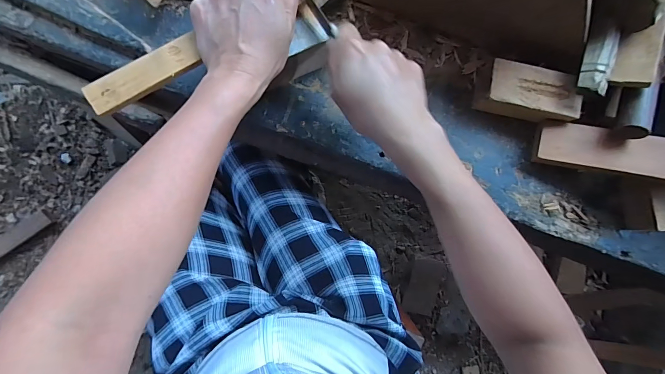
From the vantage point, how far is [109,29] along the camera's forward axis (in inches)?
14.48

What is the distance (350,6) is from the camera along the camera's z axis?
16.44 inches

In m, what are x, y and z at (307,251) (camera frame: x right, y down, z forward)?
(-0.036, 0.093, 0.481)

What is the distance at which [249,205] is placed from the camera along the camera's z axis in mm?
512

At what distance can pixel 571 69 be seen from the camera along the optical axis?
0.382 m

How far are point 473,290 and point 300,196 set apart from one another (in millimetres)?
289

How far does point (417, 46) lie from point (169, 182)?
344 mm

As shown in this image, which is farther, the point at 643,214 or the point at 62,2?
the point at 643,214

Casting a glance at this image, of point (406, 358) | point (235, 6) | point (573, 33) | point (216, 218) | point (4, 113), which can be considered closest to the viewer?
point (235, 6)

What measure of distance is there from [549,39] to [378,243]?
75.8cm

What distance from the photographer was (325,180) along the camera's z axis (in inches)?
40.13

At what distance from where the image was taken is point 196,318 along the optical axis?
1.509 feet

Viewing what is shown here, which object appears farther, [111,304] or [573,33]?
[573,33]

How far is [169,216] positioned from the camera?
22.1 cm

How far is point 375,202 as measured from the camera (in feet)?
3.457

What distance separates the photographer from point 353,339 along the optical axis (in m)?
0.388

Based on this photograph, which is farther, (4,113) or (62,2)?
(4,113)

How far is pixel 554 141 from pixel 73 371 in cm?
48.3

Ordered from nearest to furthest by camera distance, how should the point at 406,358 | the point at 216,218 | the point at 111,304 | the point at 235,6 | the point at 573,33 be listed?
the point at 111,304 < the point at 235,6 < the point at 573,33 < the point at 406,358 < the point at 216,218

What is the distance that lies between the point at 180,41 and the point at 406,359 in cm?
43.6

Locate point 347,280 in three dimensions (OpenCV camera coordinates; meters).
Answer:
(0.020, 0.123, 0.442)

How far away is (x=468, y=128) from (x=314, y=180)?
0.619 metres

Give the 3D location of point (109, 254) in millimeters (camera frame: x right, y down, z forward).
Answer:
(-126, 38, 190)
